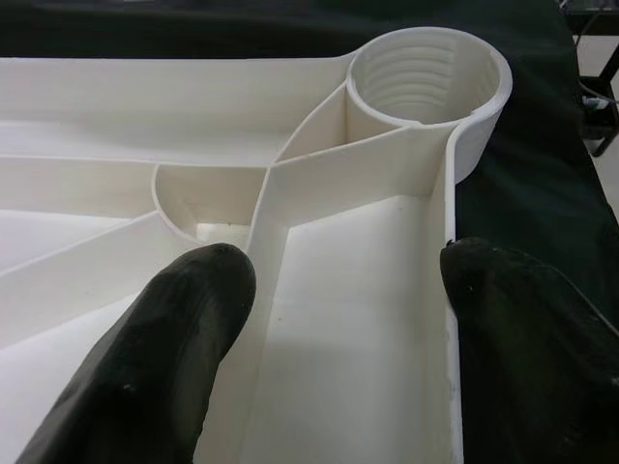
The camera is separated from the spot at pixel [568, 432] by 5.8 cm.
The picture puts the spot at pixel [156, 217] at a depth of 15.4 cm.
The straight-line distance between the spot at pixel [498, 282] and the spot at pixel [156, 217] is 12.6 cm.
